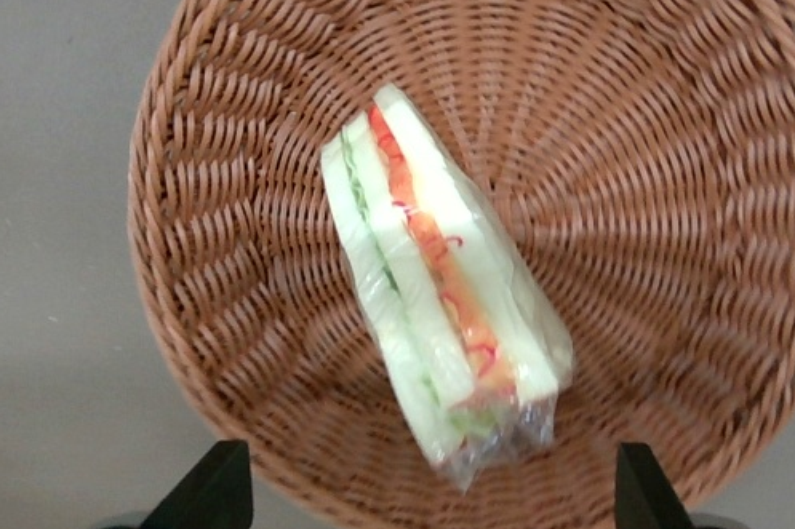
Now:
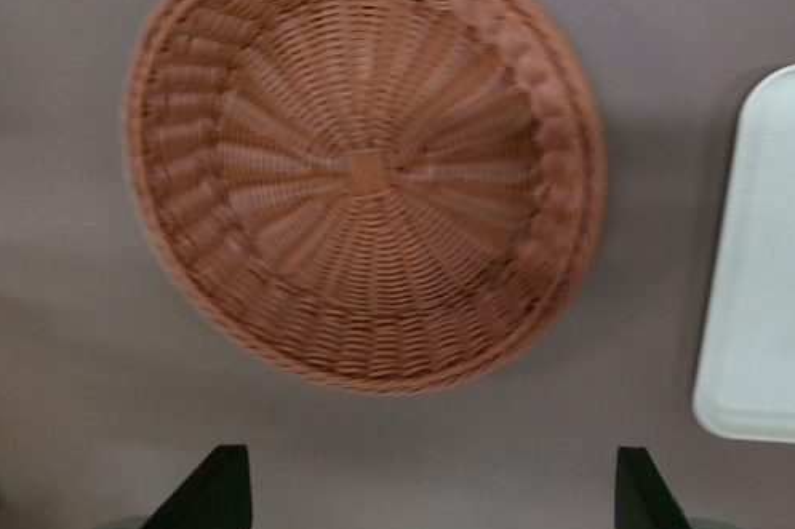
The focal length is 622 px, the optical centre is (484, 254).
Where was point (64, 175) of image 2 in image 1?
[21, 247]
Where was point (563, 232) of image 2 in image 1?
[787, 300]
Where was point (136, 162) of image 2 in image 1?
[145, 210]
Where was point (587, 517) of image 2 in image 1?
out of view
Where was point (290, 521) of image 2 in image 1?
out of view
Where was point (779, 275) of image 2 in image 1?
out of view
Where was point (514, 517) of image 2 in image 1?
out of view
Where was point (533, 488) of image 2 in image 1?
out of view
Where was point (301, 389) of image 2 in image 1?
out of view
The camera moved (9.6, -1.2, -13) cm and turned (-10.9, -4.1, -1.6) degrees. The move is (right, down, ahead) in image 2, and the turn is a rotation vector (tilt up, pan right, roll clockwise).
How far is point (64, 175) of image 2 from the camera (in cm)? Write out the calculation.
Match in image 1: (21, 247)
Lens distortion: small
Corrected for the turn = (21, 247) rotated by (10.9, 4.1, 1.6) degrees = (80, 118)
Shift in y = 118 - 175 = -57 px
Pixels from centre = 118 - 254 = -136 px
Depth = (focal length * move down - pixels from centre * move ahead) / shift = (622 * (-1.2) - (-136) * (-13)) / (-57) = (-746.4 - 1768) / (-57) = -2514.4 / (-57) = 44.1 cm
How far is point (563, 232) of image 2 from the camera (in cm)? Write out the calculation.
Match in image 1: (787, 300)
Lens distortion: small
Corrected for the turn = (787, 300) rotated by (10.9, 4.1, 1.6) degrees = (845, 190)
Shift in x = 845 - 563 = 282 px
Pixels from centre = 845 - 484 = 361 px
Depth = (focal length * move right - pixels from centre * move ahead) / shift = (622 * 9.6 - 361 * (-13)) / 282 = (5971.2 - (-4693)) / 282 = 10664.2 / 282 = 37.8 cm
